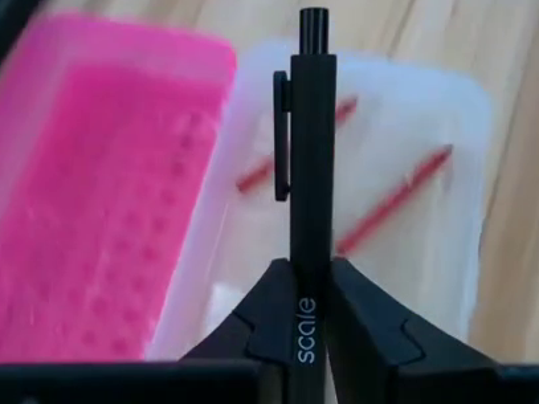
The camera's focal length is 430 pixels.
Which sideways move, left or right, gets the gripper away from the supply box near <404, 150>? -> left
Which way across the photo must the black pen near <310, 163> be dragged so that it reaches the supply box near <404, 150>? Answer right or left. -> right
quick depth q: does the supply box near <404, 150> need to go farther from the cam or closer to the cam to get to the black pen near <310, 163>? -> closer
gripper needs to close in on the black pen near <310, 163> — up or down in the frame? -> up
